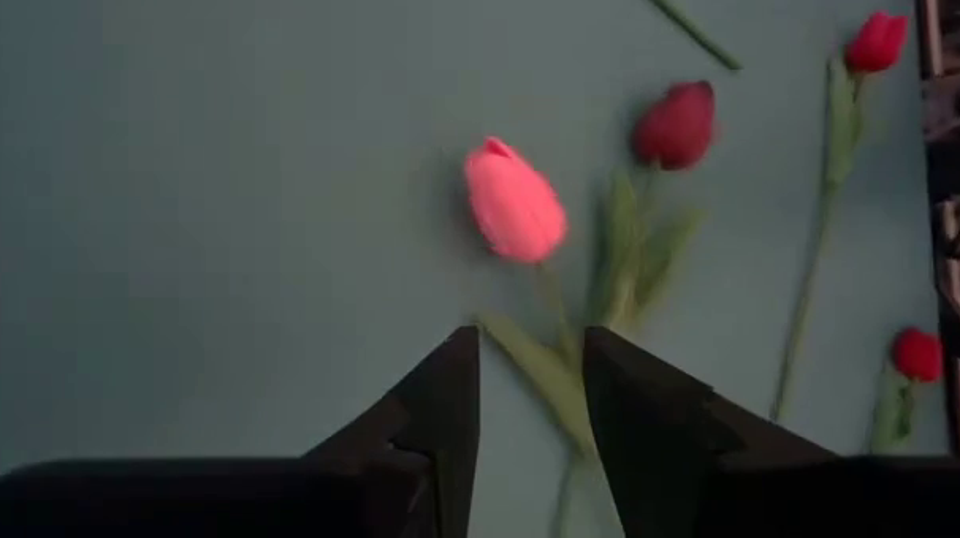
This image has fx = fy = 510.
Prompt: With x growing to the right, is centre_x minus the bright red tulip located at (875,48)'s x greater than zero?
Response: no

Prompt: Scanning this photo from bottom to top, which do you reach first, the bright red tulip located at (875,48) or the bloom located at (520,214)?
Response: the bloom

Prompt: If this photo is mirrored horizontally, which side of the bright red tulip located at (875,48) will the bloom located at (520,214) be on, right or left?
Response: right

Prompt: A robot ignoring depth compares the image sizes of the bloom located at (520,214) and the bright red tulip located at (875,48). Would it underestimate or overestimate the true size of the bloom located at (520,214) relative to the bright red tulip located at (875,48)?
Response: overestimate

